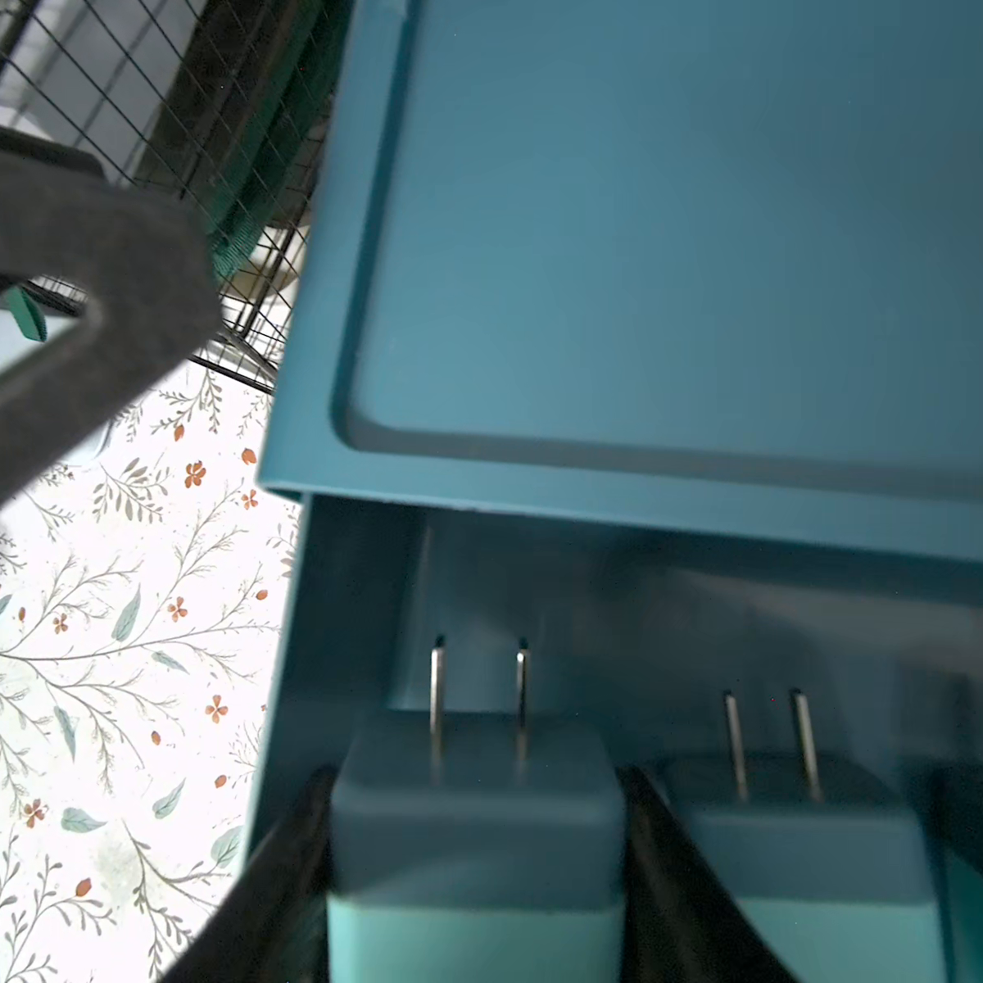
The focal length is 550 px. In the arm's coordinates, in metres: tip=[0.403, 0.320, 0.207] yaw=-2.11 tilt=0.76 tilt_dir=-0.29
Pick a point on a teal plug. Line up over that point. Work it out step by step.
Teal plug: at (474, 834)
Spot straight below the gripper: (490, 798)
Error right in the picture ≈ 0.003 m
Error up in the picture ≈ 0.002 m
Picture right, in the arm's axes = (cos(yaw), sin(yaw)) = (cos(-2.11), sin(-2.11)) = (-0.513, -0.858)
Picture up, in the arm's axes = (-sin(yaw), cos(yaw)) = (0.858, -0.513)
Move = error right * picture right + error up * picture up = 0.003 * (-0.513, -0.858) + 0.002 * (0.858, -0.513) = (0.000, -0.004) m
Target = tip + move = (0.403, 0.320) + (0.000, -0.004) = (0.403, 0.316) m
Length of the move = sqrt(0.000^2 + (-0.004)^2) = 0.004 m
Lined up to begin with (within 0.02 m)? 0.004 < 0.02, so yes
